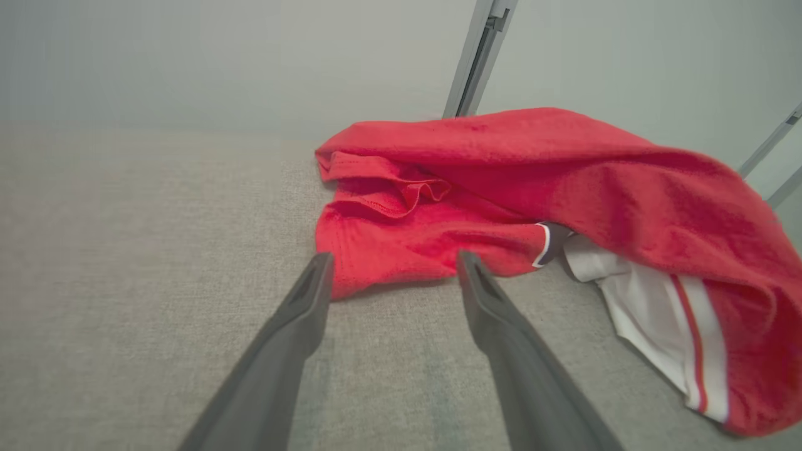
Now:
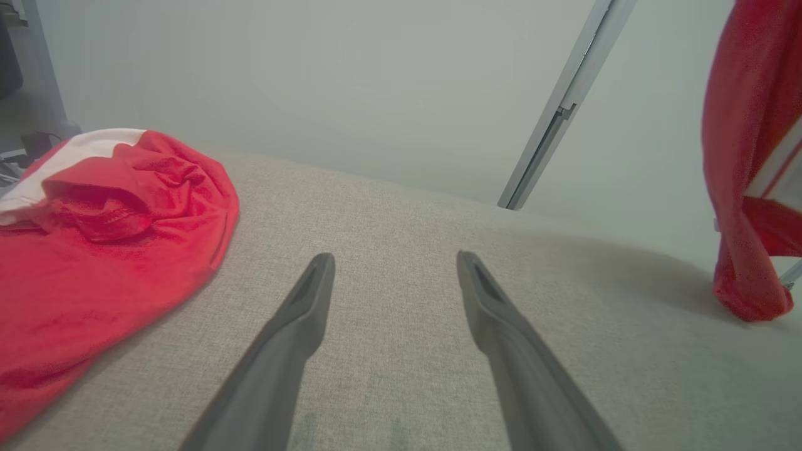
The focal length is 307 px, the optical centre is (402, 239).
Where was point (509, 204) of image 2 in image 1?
hidden
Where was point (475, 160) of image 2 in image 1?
[398, 95]
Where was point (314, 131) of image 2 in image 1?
[172, 82]
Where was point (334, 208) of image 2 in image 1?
[133, 196]
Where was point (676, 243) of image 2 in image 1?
hidden
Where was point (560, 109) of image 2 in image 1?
[491, 18]
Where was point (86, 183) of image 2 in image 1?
out of view
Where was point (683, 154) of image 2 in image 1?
[632, 63]
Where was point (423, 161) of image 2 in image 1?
[332, 105]
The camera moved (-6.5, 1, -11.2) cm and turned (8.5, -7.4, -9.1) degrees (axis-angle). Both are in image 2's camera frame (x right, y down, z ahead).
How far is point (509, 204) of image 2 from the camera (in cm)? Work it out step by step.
Match in image 1: hidden, so can't triangulate
Depth ≈ 77.3 cm
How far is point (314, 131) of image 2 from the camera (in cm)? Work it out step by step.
Match in image 1: (172, 82)
Lens distortion: too large to triangulate
Depth ≈ 62.2 cm
